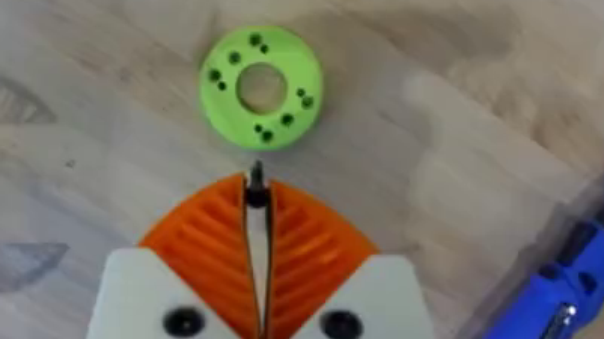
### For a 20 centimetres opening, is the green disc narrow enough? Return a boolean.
true

